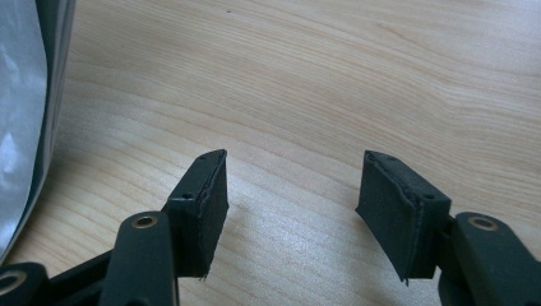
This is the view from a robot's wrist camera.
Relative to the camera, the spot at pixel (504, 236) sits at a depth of 6.0 cm.
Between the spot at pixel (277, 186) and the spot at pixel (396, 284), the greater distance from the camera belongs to the spot at pixel (277, 186).
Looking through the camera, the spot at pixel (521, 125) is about 12.9 cm away.
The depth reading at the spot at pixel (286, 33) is 16.8 cm.
